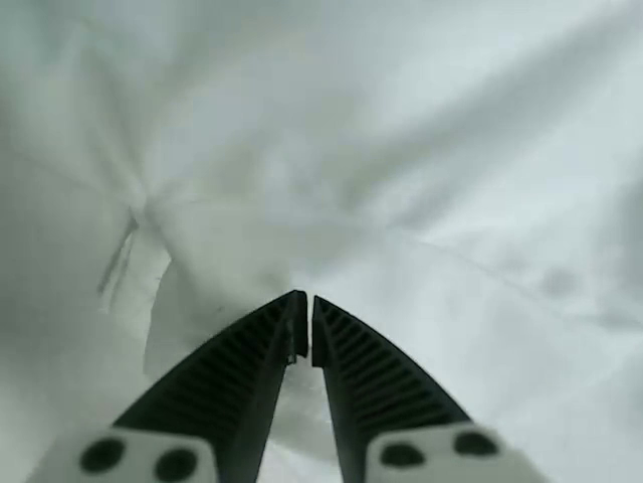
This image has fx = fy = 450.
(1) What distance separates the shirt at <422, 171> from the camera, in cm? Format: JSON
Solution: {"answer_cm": 13.1}
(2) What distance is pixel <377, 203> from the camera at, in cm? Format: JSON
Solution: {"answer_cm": 13.4}
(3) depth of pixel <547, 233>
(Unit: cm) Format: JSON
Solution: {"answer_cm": 13.8}
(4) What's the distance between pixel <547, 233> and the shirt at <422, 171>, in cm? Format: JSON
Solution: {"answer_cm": 4.4}
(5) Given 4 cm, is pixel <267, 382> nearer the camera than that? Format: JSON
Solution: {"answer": false}
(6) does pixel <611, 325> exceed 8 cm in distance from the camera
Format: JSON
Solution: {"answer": true}
